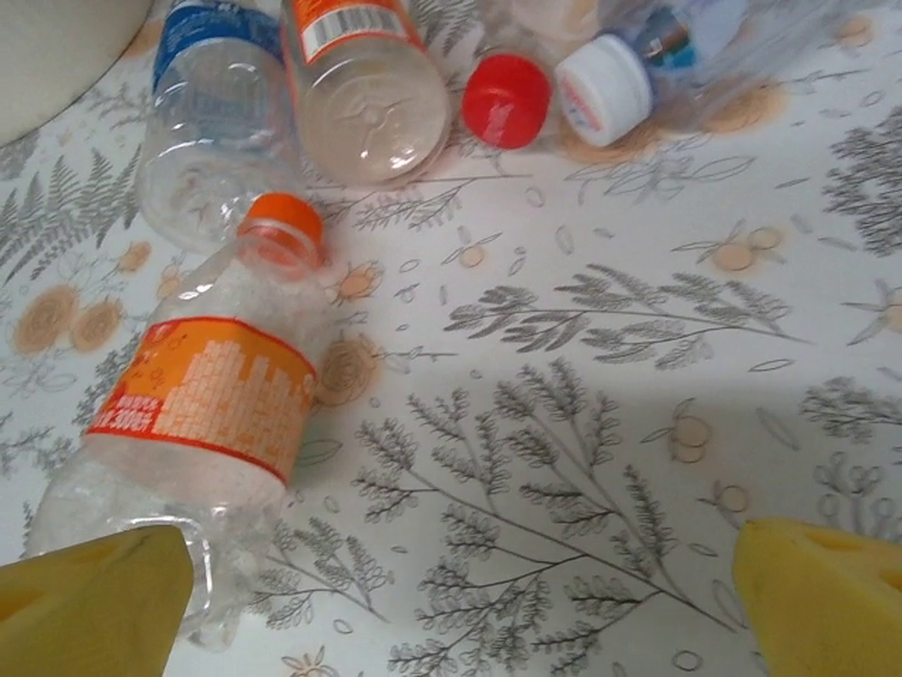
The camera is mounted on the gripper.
grip width for the red cap at [505, 99] - 2.9 centimetres
the white cap at [606, 89] camera distance - 17.4 centimetres
